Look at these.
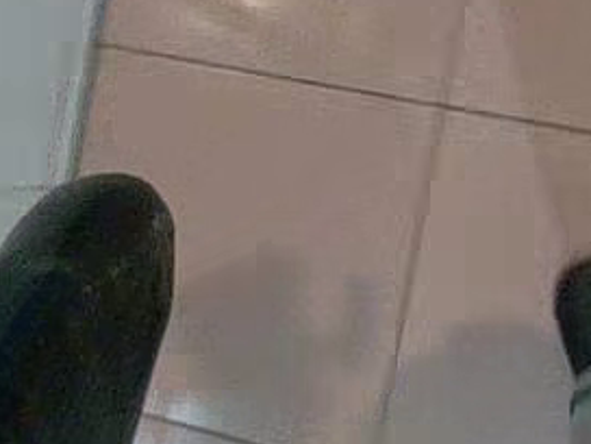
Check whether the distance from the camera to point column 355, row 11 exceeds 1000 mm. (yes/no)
no
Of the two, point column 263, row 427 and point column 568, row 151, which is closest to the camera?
point column 568, row 151
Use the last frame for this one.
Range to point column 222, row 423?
743 mm
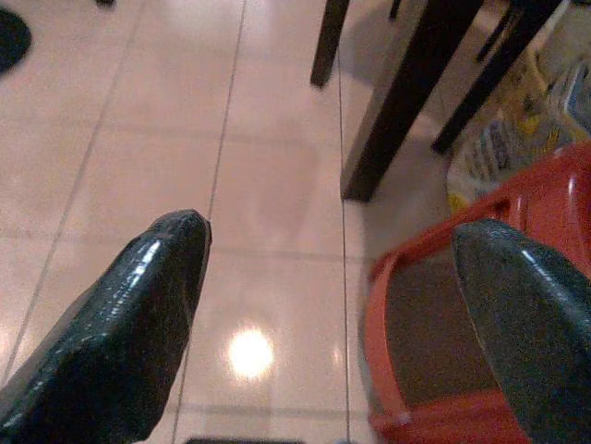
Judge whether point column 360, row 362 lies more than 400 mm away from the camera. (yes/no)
yes
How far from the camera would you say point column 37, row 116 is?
903 mm
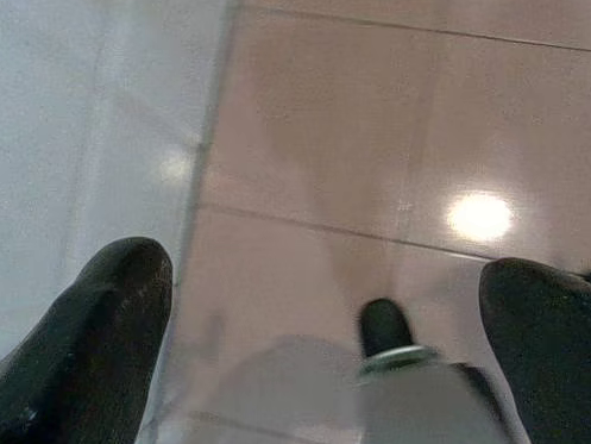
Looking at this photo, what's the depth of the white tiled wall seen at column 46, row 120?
380 mm
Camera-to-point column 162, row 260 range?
97 mm
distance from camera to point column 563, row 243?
627 mm
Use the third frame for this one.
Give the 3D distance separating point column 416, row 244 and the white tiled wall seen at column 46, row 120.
465 mm
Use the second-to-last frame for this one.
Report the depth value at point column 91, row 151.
872 mm
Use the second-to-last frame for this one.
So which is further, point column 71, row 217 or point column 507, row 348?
point column 71, row 217
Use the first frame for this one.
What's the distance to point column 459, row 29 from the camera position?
655 mm
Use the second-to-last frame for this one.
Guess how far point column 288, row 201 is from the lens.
853 mm
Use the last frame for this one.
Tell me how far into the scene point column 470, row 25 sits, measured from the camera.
662 mm
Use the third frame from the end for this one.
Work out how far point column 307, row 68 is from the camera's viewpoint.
698 mm
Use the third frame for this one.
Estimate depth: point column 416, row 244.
656 mm
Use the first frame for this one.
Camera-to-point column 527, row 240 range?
652 mm
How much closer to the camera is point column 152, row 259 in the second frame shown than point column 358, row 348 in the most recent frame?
593 mm
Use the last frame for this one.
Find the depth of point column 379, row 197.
667 mm
